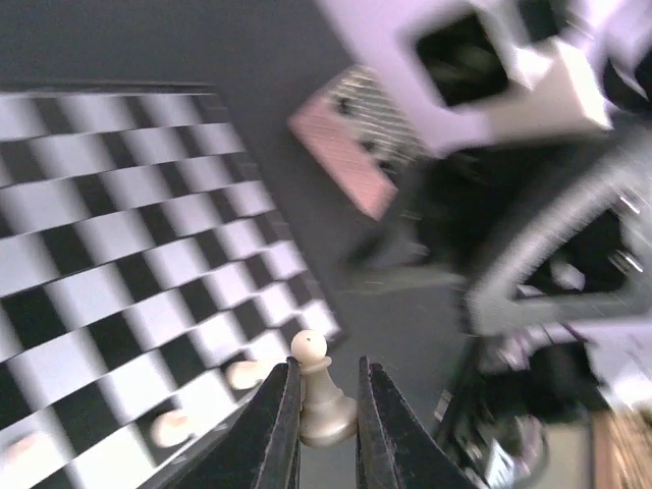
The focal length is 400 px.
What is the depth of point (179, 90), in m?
0.360
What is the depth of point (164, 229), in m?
0.295
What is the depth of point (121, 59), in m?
0.347
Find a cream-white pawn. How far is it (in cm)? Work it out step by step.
Location: (329, 413)
Edge pixels: (319, 335), (330, 445)
Size in pixels = √((330 − 319)² + (445 − 335)²) = 111 px
True size ≈ 2.4 cm
Depth = focal length × true size / size in pixels = 400 × 2.4 / 111 = 8.6 cm
